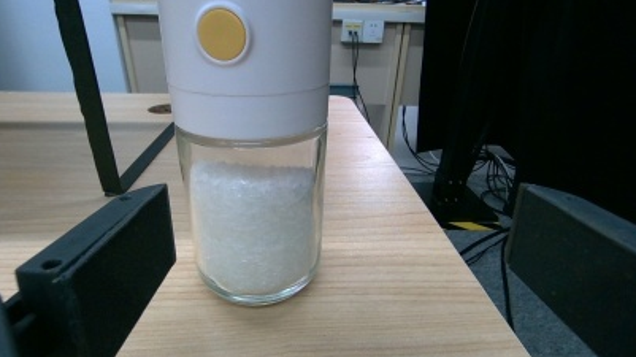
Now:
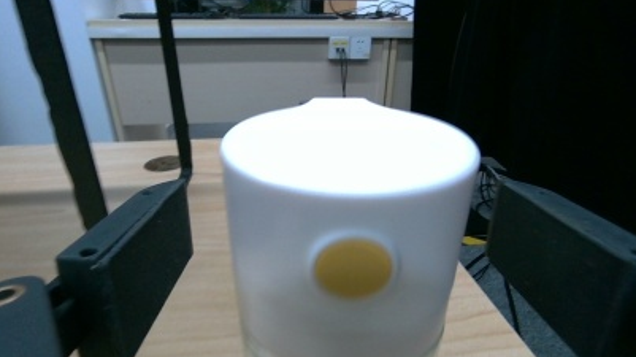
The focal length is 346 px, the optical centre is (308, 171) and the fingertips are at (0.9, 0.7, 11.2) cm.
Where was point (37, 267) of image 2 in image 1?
[47, 166]
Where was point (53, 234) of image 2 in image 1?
[63, 148]
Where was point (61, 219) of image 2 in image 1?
[71, 139]
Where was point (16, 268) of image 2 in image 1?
[31, 166]
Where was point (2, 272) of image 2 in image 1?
[19, 167]
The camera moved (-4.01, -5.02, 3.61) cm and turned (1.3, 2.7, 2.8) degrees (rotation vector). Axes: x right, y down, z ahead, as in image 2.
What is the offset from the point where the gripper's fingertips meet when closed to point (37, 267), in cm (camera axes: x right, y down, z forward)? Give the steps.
In image 1: (47, 166)
Lens distortion: small
With the camera's turn undone = (47, 166) rotated by (-1.3, -2.7, -2.8) degrees = (21, 187)
Parallax in y = 187 - 267 = -80 px
Pixels from centre = 187 - 171 = 16 px
Depth = (focal length · move down - pixels from centre · move ahead) / parallax = (346 · (-5.02) - 16 · 3.61) / (-80) = (-1736.92 - 57.76) / (-80) = -1794.68 / (-80) = 22.4 cm
Right of the camera ≈ -17.7 cm
Down from the camera ≈ 6.3 cm
Offset = (right, down, depth) - fingertips = (-17.7, 6.3, 22.4) - (0.9, 0.7, 11.2) = (-18.6, 5.6, 11.2) cm
Between the fingers? no
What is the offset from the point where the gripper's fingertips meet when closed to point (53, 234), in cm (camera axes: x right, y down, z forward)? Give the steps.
In image 1: (63, 148)
Lens distortion: small
With the camera's turn undone = (63, 148) rotated by (-1.3, -2.7, -2.8) degrees = (37, 168)
Parallax in y = 168 - 234 = -66 px
Pixels from centre = 168 - 171 = -3 px
Depth = (focal length · move down - pixels from centre · move ahead) / parallax = (346 · (-5.02) - (-3) · 3.61) / (-66) = (-1736.92 - (-10.83)) / (-66) = -1726.09 / (-66) = 26.2 cm
Right of the camera ≈ -19.6 cm
Down from the camera ≈ 4.8 cm
Offset = (right, down, depth) - fingertips = (-19.6, 4.8, 26.2) - (0.9, 0.7, 11.2) = (-20.5, 4.1, 15.0) cm
Between the fingers? no
